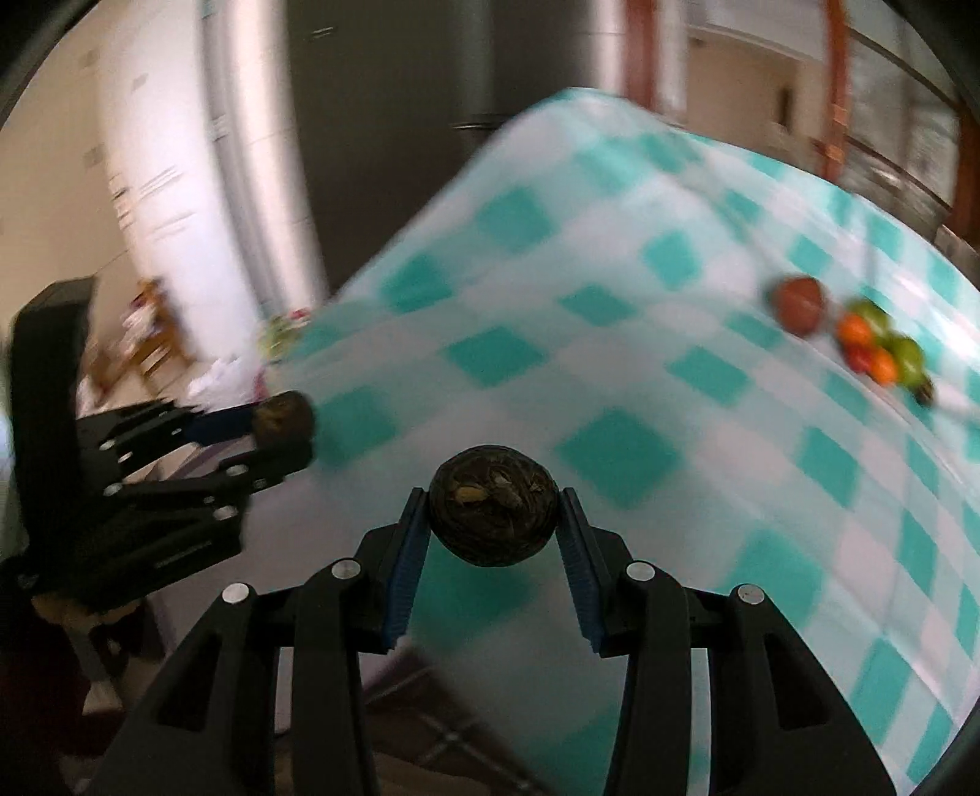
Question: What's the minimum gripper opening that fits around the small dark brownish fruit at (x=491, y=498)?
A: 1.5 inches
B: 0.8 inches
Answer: A

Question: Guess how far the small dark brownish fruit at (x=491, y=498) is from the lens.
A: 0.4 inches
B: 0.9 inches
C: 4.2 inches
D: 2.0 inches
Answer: C

